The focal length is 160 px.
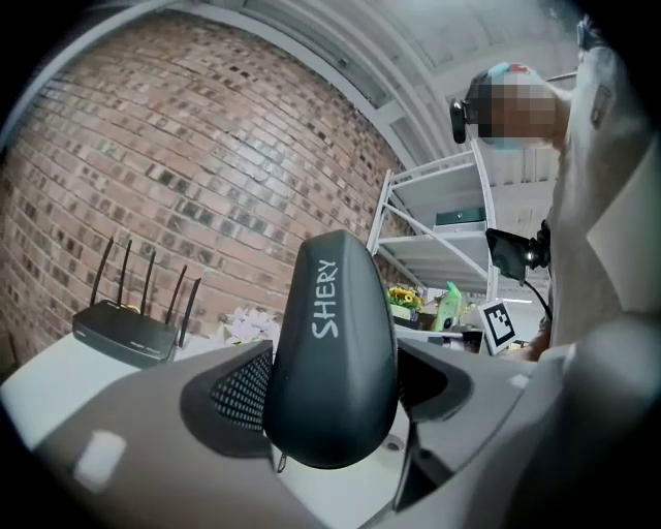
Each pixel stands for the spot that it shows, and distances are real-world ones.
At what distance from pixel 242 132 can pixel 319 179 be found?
0.408 meters

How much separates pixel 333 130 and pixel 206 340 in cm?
118.8

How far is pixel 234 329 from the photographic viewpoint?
0.279m

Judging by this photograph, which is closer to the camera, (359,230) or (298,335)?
(298,335)

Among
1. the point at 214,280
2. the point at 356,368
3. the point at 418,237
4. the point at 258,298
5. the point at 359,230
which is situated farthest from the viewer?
the point at 359,230

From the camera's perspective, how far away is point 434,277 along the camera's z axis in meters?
1.048

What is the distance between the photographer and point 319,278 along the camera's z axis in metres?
0.096

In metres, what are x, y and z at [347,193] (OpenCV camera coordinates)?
(0.101, -0.388, 0.813)

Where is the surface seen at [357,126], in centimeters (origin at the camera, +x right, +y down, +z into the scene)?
(20.0, -96.4, 87.3)

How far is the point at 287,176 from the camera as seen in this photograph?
0.610 meters

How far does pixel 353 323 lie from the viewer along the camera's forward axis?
0.076m

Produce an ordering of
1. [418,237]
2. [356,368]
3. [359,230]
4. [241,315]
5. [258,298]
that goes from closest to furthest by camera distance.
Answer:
[356,368], [241,315], [258,298], [418,237], [359,230]

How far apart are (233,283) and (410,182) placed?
3.580 feet

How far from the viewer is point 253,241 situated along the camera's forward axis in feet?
1.775

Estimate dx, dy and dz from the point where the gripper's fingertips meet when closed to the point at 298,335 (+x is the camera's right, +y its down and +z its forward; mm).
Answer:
(-25, -14, -30)

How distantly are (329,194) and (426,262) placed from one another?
702 mm

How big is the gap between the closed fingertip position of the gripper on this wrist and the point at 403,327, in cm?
57.9

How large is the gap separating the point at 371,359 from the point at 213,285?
1.882 ft

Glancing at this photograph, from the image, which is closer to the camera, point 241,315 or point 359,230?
point 241,315

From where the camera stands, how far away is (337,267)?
96 millimetres

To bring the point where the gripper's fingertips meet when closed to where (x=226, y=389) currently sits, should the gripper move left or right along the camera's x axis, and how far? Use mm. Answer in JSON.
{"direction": "left", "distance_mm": 51}

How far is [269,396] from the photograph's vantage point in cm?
7.5

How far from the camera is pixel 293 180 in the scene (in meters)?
0.628

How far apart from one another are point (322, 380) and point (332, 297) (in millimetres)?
43

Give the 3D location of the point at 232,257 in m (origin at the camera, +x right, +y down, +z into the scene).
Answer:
(-0.341, -0.021, 0.499)

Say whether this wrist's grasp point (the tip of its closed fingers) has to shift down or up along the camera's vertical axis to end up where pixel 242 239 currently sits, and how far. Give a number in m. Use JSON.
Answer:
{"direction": "up", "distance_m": 0.142}

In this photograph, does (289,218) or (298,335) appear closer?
(298,335)
